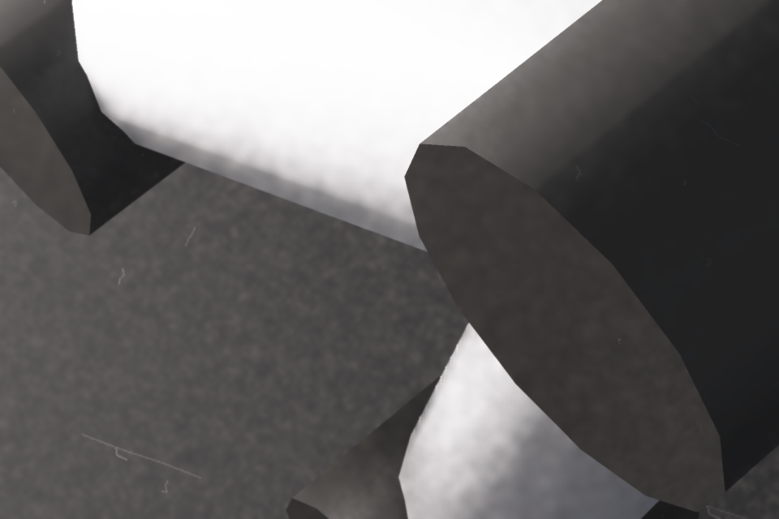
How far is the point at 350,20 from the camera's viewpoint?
0.532 meters

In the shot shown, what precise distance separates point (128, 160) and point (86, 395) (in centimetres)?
27.9

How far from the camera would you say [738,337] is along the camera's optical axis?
16.59 inches

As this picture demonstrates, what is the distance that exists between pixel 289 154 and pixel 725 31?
147 mm

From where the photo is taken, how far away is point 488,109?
445 millimetres

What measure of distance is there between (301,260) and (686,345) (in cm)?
53.4

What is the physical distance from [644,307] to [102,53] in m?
0.248

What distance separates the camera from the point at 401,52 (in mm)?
513

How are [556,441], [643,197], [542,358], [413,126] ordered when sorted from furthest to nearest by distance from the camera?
[556,441]
[413,126]
[542,358]
[643,197]

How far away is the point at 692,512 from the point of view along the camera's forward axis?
748 mm

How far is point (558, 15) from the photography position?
0.484m

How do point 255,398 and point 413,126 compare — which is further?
point 255,398

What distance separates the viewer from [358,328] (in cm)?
93.0

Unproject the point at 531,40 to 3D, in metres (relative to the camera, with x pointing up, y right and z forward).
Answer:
(0.043, 0.028, 0.482)

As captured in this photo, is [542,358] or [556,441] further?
[556,441]

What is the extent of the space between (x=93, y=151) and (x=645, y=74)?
0.803 feet

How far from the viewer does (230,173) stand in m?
0.602

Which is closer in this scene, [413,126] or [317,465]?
[413,126]

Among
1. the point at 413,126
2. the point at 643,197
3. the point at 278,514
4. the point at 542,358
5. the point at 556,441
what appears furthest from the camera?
the point at 278,514

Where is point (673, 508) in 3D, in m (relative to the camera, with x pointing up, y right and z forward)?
(-0.075, 0.086, 0.737)

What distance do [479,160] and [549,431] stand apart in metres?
0.130

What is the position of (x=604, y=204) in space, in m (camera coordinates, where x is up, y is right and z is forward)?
(0.009, 0.037, 0.419)

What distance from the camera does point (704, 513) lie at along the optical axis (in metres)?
0.894
